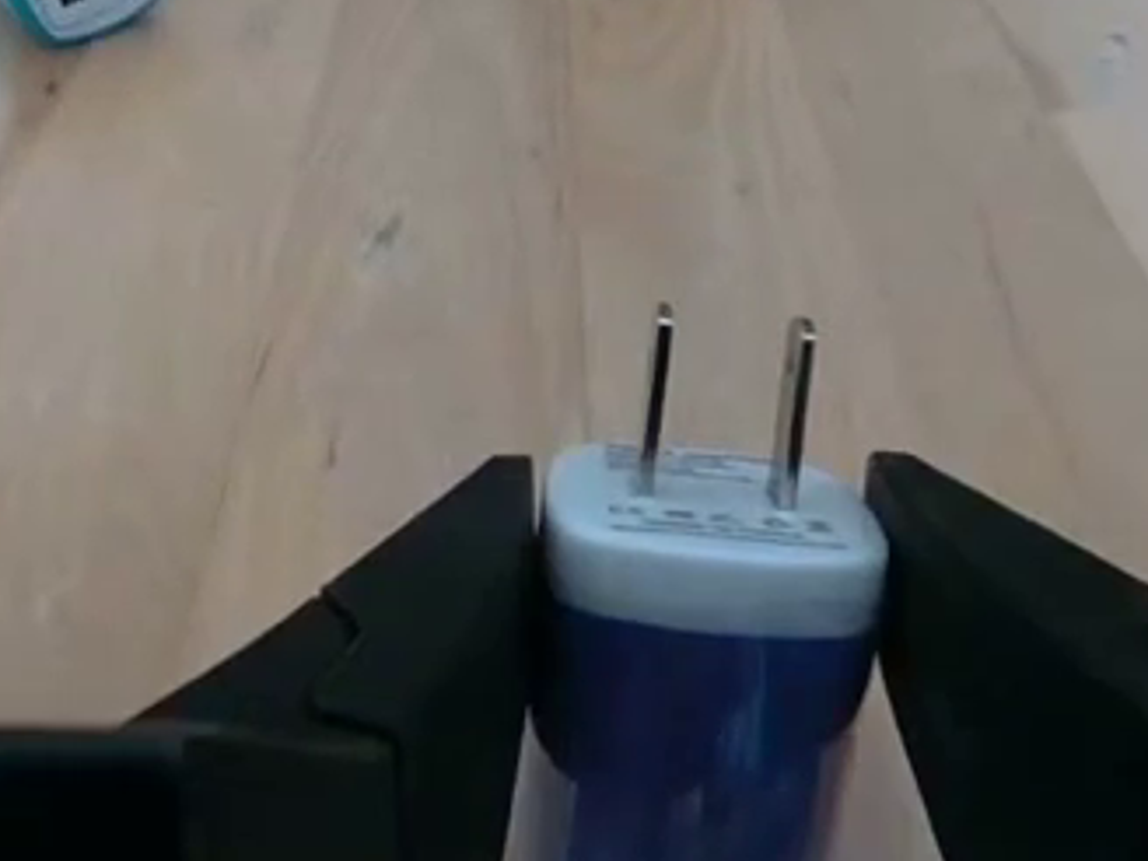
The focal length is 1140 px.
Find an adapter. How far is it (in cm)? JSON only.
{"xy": [715, 547], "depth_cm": 9.2}
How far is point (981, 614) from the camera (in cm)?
7.9
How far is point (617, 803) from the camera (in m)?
0.093
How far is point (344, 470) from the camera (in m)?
0.149
